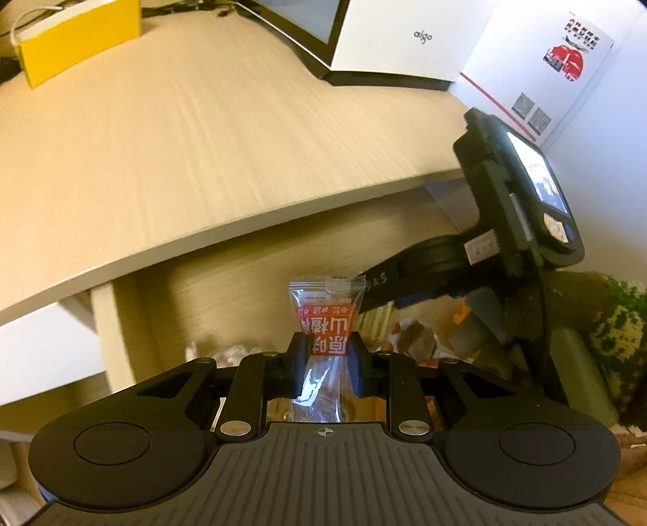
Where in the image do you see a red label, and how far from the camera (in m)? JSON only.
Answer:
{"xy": [323, 323], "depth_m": 0.139}

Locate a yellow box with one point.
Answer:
(77, 36)

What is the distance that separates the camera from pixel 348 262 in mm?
312

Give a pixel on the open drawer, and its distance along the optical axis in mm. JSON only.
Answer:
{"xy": [227, 291], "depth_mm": 263}

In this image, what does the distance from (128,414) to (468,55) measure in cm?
43.7

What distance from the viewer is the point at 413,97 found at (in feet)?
0.935

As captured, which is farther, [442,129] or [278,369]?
[442,129]

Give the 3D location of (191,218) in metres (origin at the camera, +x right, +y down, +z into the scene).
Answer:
(-0.073, -0.031, 0.150)

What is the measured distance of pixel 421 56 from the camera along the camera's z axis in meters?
0.254

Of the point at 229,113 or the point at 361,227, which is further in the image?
the point at 361,227

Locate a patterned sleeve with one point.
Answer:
(618, 323)

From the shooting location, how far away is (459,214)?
37.0cm

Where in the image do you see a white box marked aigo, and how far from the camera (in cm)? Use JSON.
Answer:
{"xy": [404, 36], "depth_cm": 22.3}

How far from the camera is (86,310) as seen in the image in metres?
0.150

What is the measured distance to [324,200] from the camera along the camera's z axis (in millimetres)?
184

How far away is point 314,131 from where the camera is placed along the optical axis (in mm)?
209

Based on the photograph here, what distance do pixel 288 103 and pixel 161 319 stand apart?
21.2cm

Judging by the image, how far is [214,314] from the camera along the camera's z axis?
25.0 centimetres

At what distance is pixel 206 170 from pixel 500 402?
0.185 metres

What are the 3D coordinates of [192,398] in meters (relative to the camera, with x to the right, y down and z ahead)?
(-0.035, 0.033, 0.071)

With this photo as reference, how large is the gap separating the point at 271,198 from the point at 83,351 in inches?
7.77

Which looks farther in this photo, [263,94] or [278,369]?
[263,94]
